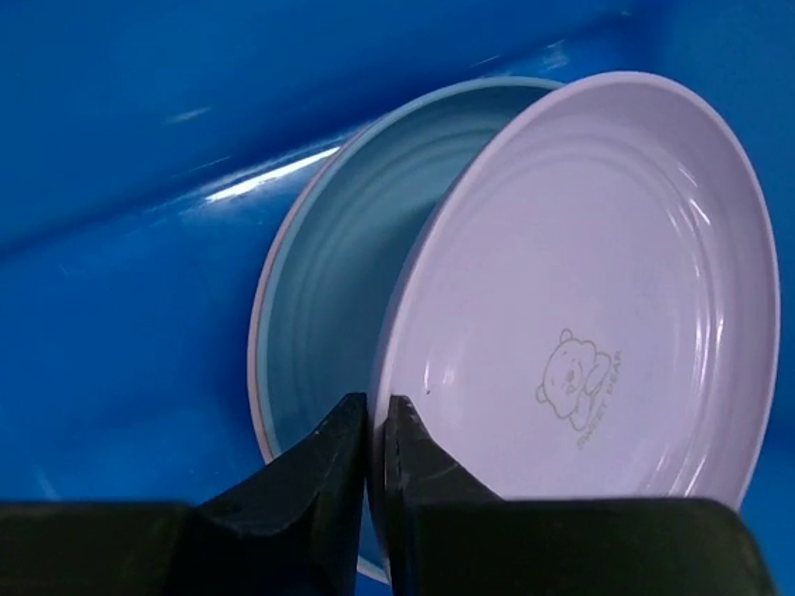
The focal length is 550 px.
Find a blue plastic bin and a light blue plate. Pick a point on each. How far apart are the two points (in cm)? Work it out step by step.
Blue plastic bin: at (136, 137), depth ≈ 17.9 cm
Light blue plate: at (348, 233), depth ≈ 18.4 cm
Gap in the image plane ≈ 7.6 cm
Depth gap = 18.4 - 17.9 = 0.5 cm
Total distance = √(gap in the image plane² + depth gap²) = √(7.6² + 0.5²) = 7.6 cm
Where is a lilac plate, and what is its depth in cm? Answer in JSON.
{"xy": [580, 344], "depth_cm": 19.1}
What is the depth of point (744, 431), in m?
0.229
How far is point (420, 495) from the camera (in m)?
0.081
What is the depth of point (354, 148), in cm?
17.2
